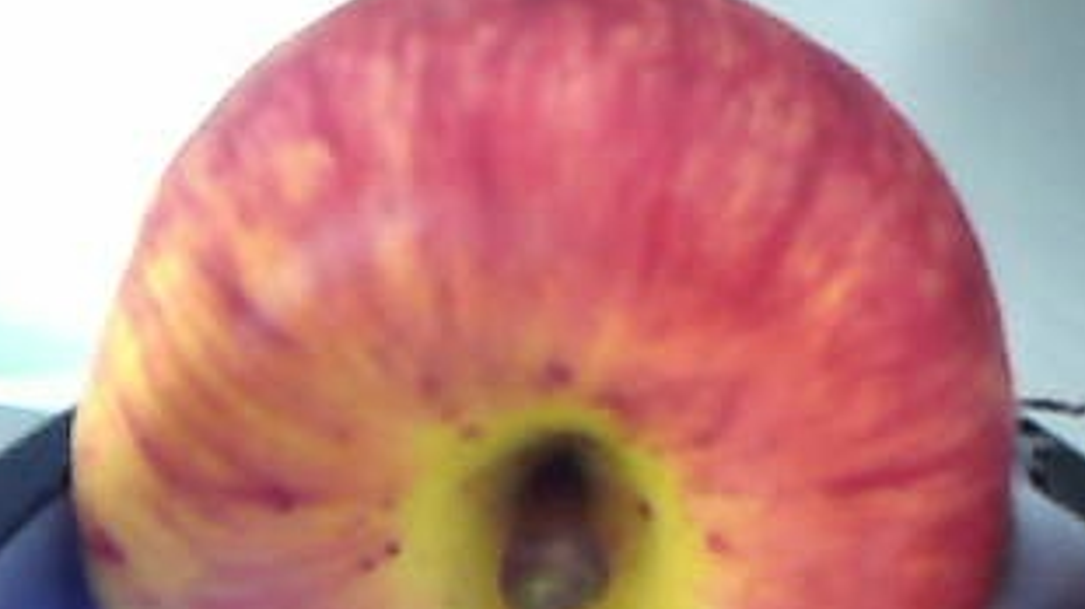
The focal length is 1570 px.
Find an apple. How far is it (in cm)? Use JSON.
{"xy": [544, 425], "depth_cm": 10.9}
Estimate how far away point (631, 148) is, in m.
0.105
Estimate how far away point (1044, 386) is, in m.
0.266
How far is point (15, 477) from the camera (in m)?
0.122
